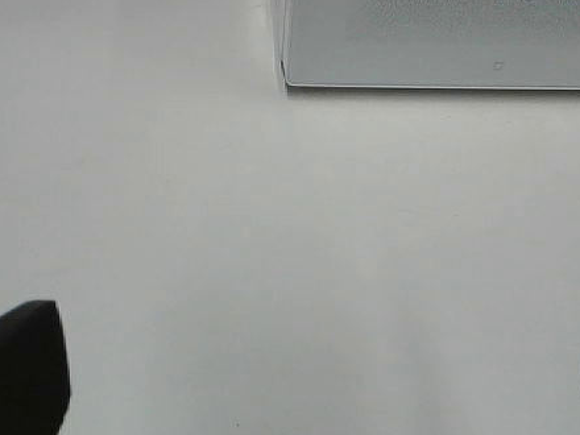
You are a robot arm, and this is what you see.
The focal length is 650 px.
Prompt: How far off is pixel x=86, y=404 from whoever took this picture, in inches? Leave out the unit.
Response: 14.7

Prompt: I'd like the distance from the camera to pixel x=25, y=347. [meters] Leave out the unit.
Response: 0.109

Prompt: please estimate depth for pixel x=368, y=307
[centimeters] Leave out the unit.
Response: 41.6

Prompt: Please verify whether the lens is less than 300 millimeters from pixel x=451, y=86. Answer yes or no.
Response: No.

